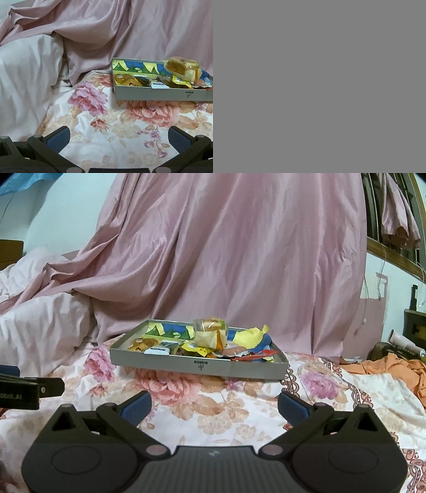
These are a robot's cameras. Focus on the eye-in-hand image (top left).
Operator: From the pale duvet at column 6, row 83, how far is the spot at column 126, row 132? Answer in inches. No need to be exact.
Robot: Close to 10 in.
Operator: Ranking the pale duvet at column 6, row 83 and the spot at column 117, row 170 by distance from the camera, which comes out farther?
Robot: The pale duvet at column 6, row 83 is more distant.
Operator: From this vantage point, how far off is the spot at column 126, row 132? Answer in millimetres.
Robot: Around 328 mm.
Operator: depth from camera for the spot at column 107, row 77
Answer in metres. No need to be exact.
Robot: Depth: 0.46 m.
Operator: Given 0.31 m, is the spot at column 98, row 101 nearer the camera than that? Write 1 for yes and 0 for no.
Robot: 0
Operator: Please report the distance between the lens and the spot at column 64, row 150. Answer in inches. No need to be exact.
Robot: The camera is 10 in from the spot at column 64, row 150.
